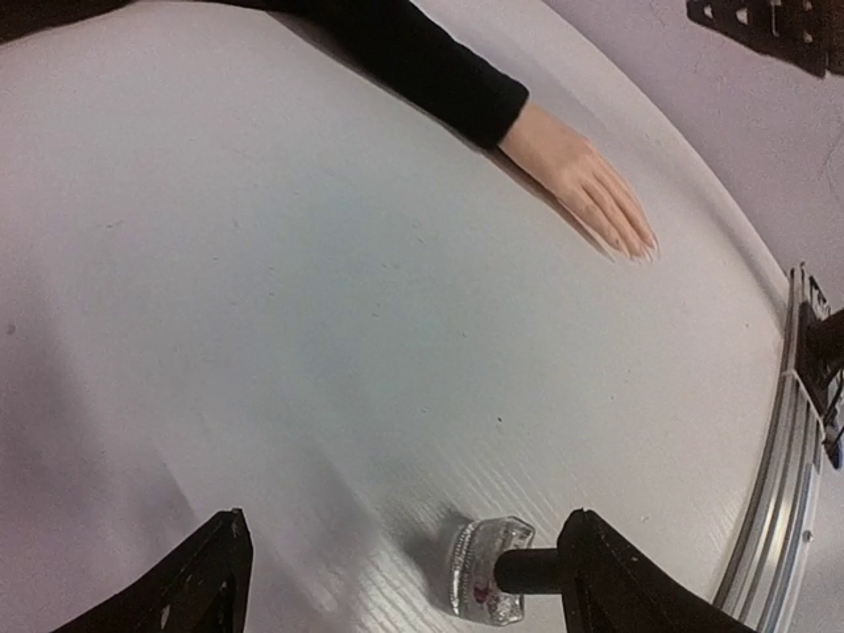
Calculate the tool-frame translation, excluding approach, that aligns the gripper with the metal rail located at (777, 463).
30.3 cm right, 14.5 cm down

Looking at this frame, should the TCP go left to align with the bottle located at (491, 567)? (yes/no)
no

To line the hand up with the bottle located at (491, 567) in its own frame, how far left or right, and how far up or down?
2.8 cm right, 5.5 cm down

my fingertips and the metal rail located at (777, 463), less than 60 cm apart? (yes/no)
yes

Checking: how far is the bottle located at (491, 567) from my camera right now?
~13.8 cm

